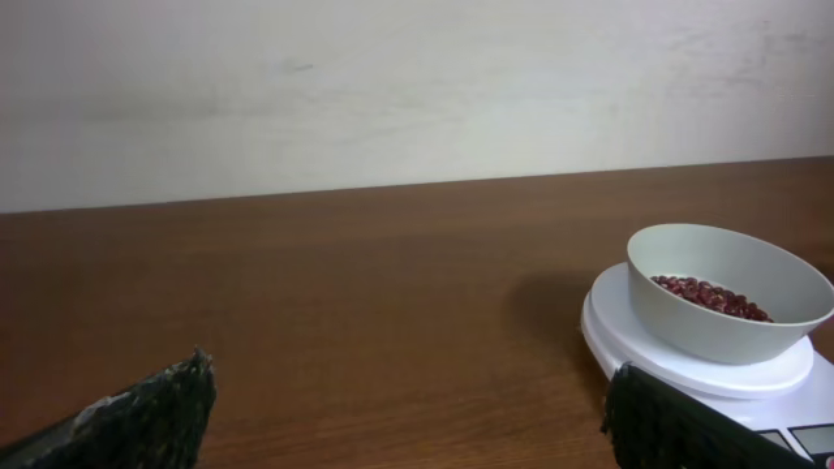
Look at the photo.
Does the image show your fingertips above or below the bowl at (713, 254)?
below
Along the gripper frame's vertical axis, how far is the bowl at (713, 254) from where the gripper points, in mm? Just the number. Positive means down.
90
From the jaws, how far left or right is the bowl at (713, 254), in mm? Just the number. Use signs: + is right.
238
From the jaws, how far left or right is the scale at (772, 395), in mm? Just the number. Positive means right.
227
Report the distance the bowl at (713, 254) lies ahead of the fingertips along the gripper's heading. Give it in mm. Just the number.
226
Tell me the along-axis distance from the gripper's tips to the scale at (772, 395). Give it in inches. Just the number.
4.9
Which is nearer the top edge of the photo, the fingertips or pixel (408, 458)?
the fingertips
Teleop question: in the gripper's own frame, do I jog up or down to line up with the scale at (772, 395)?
down
